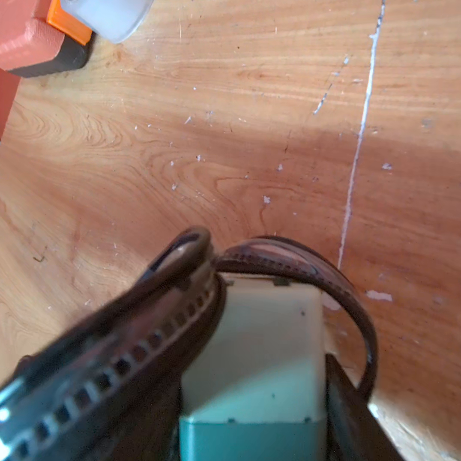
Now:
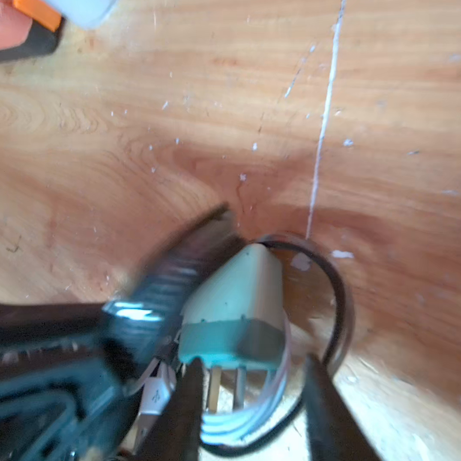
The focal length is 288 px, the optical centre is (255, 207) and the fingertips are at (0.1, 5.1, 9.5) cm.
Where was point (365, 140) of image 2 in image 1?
[407, 164]
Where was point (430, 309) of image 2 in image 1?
out of view
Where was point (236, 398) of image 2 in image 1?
out of view
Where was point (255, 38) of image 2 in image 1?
[283, 50]
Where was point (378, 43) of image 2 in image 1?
[423, 55]
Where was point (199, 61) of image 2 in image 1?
[223, 75]
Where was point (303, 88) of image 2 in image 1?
[336, 104]
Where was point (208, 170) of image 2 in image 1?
[230, 190]
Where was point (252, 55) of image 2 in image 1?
[279, 68]
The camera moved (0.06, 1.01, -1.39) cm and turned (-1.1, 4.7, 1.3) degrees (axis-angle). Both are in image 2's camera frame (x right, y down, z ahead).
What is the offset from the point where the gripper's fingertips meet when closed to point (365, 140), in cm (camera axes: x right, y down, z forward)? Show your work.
Same point in image 1: (407, 164)
Lens distortion: small, but non-square pixels can throw off triangulation
Estimated depth: about 14.5 cm
Right of the camera: about 5.5 cm
Down from the camera: about -3.1 cm
From the fingertips = (right, down, depth) - fingertips = (5.5, -3.1, 14.5) - (0.1, 5.1, 9.5) = (5.4, -8.2, 5.0) cm
Is that point where the fingertips would close? no
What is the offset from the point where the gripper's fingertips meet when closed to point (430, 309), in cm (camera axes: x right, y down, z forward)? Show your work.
Same point in image 1: out of view, so can't triangulate
Estimated depth: about 12.1 cm
Right of the camera: about 7.4 cm
Down from the camera: about 4.0 cm
From the fingertips = (right, down, depth) - fingertips = (7.4, 4.0, 12.1) - (0.1, 5.1, 9.5) = (7.3, -1.1, 2.6) cm
Is that point where the fingertips would close? no
